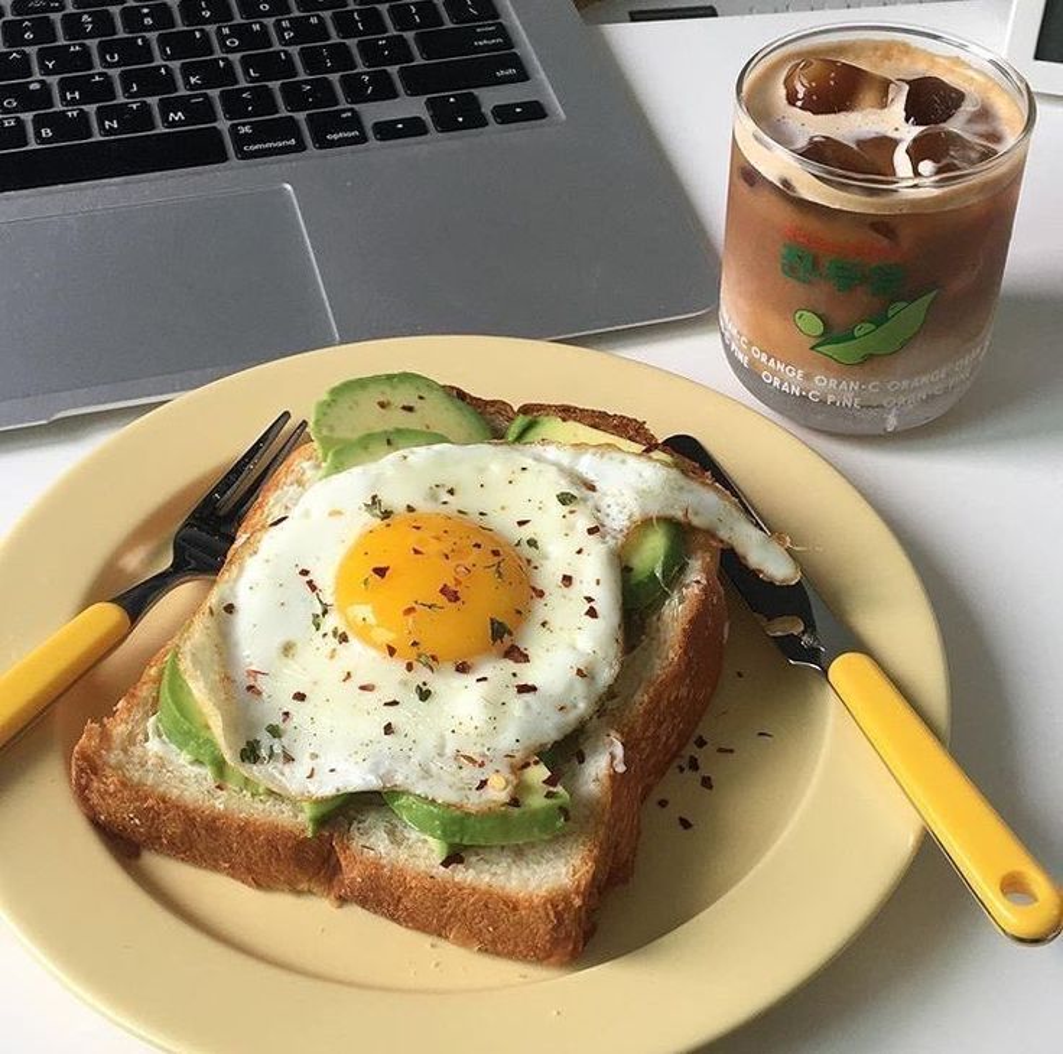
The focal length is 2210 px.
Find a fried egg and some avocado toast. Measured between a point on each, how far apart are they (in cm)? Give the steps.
Fried egg: pixel (435, 617), depth ≈ 45.2 cm
Avocado toast: pixel (402, 832), depth ≈ 44.4 cm
Offset in the image plane ≈ 4.3 cm
Depth offset = 45.2 - 44.4 = 0.8 cm
Total distance = √(offset in the image plane² + depth offset²) = √(4.3² + 0.8²) = 4.4 cm
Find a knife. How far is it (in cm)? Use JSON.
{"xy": [899, 738], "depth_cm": 44.6}
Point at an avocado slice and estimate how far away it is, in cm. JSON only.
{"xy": [494, 822], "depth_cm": 43.1}
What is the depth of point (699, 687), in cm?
47.3
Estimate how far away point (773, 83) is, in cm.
52.3
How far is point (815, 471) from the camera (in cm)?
51.6
